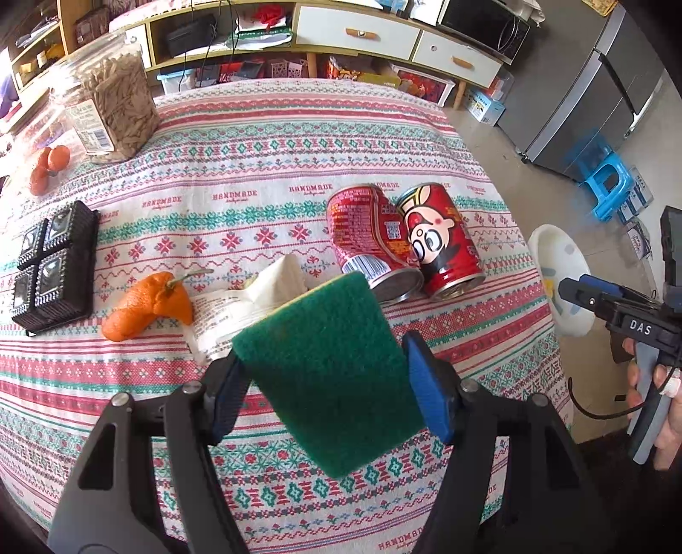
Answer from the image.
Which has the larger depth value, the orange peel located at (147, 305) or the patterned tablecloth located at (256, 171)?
The patterned tablecloth
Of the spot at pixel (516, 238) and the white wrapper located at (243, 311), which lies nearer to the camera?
The white wrapper located at (243, 311)
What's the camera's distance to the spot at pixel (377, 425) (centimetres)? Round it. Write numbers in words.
Ten centimetres
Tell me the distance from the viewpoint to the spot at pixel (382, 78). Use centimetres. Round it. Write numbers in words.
Eighty-two centimetres
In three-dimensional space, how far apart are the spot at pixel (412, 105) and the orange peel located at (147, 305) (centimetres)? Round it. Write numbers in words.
Forty-four centimetres
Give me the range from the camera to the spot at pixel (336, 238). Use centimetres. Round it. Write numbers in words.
Eighteen centimetres
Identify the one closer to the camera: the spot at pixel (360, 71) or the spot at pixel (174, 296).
The spot at pixel (174, 296)
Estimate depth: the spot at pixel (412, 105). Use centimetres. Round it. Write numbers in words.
Thirty-five centimetres
